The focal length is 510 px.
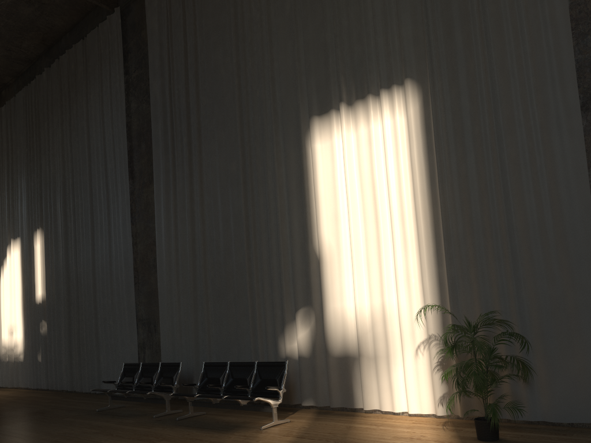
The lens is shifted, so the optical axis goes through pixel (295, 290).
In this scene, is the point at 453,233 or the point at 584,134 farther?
the point at 453,233

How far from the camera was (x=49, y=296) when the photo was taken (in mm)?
13424

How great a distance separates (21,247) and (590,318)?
47.4ft

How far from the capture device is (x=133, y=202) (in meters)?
11.2

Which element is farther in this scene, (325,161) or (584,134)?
(325,161)

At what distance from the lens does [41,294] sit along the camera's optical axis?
13618 millimetres

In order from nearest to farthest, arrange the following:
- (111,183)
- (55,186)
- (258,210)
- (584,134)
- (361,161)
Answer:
(584,134) < (361,161) < (258,210) < (111,183) < (55,186)

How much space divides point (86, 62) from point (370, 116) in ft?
28.4

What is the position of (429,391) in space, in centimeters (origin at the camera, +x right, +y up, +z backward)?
(171, -130, -648)

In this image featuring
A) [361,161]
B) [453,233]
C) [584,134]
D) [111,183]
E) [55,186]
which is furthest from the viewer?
[55,186]

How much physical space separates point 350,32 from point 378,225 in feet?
9.36

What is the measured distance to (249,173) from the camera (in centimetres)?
855

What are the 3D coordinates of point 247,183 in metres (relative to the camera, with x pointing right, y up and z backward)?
(-0.81, 1.82, -8.68)

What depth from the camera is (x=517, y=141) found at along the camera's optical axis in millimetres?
5762

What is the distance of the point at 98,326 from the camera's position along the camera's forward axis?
1180 centimetres

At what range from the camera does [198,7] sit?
952 centimetres

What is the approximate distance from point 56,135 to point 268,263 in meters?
8.46

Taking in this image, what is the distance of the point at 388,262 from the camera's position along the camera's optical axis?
6.88m

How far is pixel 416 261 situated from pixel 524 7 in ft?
10.3

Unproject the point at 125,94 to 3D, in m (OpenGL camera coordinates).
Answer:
(-3.83, 4.41, -11.43)

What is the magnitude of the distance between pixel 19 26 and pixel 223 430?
39.9 ft

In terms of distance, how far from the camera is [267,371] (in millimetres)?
7232

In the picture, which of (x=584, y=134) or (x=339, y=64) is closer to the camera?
(x=584, y=134)
